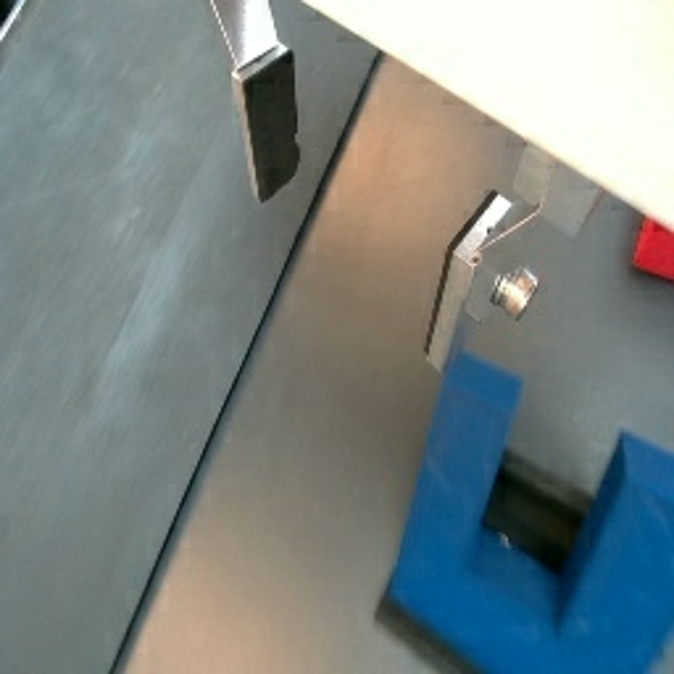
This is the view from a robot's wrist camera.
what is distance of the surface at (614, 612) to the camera Estimated at 157 mm.
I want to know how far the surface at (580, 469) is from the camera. The surface at (580, 469) sits about 231 mm away.
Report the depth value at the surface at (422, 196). Roughly 308 mm.
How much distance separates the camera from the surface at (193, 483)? Roughly 299 mm from the viewpoint.
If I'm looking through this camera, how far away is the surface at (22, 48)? 256 mm or so.
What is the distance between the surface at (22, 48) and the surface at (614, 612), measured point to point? Around 384 mm.
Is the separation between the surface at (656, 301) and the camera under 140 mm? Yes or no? no
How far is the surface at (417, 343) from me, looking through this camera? The camera is 278 mm from the surface at (417, 343).
